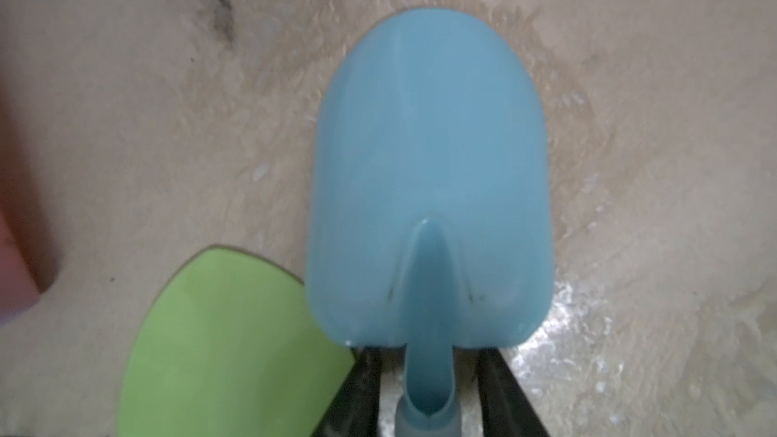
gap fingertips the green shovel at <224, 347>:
6.7 cm.
